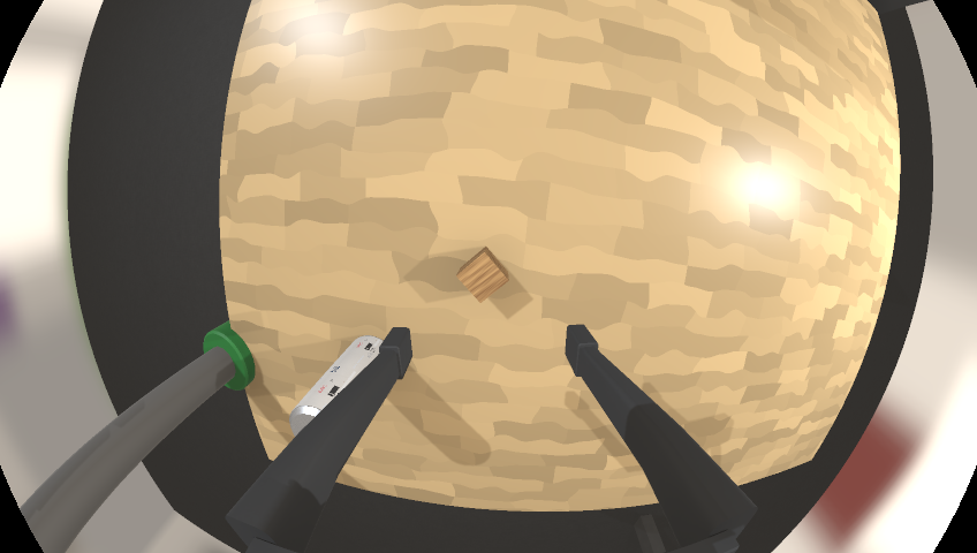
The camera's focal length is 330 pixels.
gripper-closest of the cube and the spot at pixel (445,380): the cube
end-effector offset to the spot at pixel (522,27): right by 32 mm, up by 235 mm and forward by 146 mm
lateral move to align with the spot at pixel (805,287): right by 428 mm
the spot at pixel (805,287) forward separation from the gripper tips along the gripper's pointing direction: 134 mm
